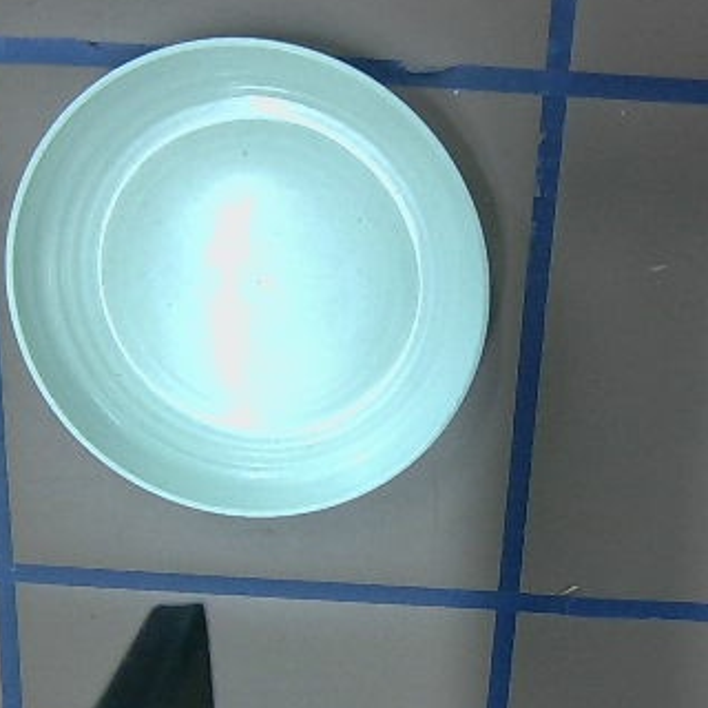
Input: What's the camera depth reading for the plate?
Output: 0.434 m.
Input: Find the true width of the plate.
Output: 0.193 m.
